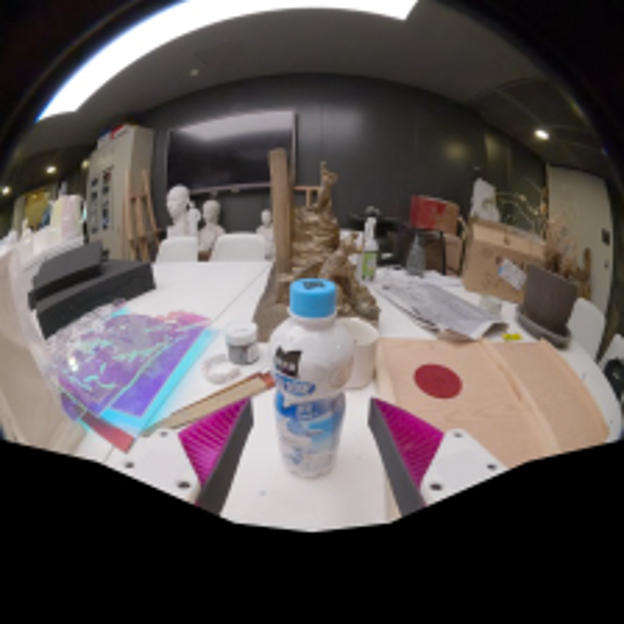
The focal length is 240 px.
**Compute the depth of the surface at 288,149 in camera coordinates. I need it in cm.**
202.6cm

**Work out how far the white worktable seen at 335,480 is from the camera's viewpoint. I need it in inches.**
8.4in

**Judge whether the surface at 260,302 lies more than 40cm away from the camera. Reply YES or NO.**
YES

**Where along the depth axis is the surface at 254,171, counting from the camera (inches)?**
83.4in

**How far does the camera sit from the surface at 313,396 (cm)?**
15.8cm

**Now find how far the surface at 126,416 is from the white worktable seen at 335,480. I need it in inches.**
11.3in

